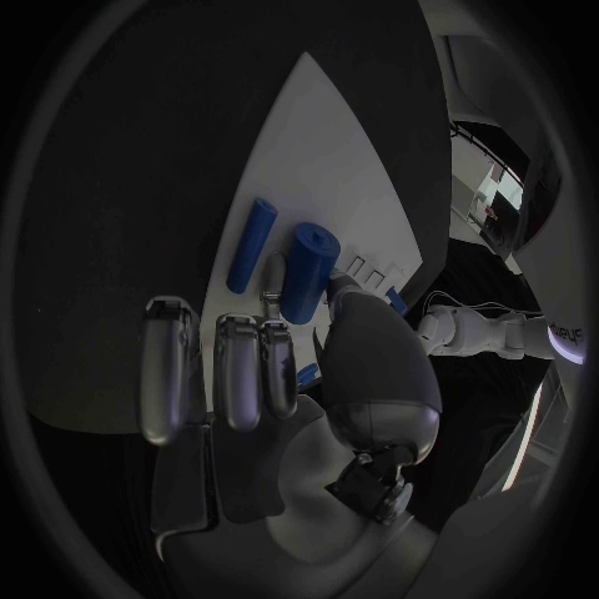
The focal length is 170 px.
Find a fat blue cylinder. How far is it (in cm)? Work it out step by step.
Position in the image: (307, 271)
Endpoints: (285, 268), (329, 281)
Size in pixels = sqrt((329 - 285)**2 + (281 - 268)**2) = 46 px
Real size ~ 2.9 cm
Depth = focal length * real size / size in pixels = 170 * 2.9 / 46 = 10.7 cm
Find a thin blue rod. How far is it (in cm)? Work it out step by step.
Position in the image: (251, 243)
Endpoints: (239, 243), (261, 251)
Size in pixels = sqrt((261 - 239)**2 + (251 - 243)**2) = 23 px
Real size ~ 1.3 cm
Depth = focal length * real size / size in pixels = 170 * 1.3 / 23 = 9.6 cm
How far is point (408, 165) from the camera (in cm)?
12.3
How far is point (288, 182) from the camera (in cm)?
9.2
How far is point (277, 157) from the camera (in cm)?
7.9
